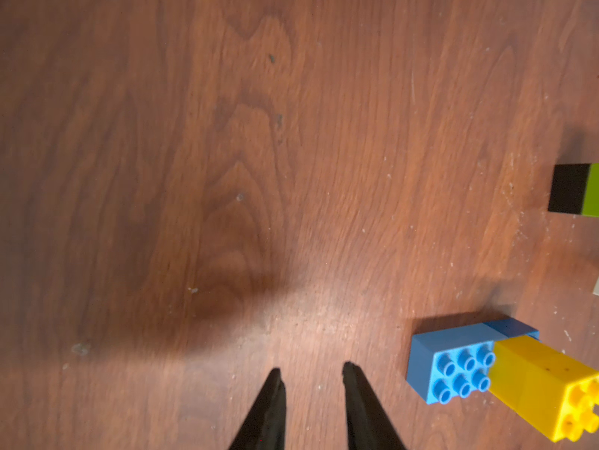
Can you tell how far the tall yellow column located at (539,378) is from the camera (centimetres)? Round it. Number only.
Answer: 14
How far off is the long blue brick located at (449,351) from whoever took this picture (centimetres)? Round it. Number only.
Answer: 16
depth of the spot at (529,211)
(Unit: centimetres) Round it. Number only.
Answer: 19
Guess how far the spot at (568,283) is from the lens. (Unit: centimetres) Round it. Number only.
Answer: 22
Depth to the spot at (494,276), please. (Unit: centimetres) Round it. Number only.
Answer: 19
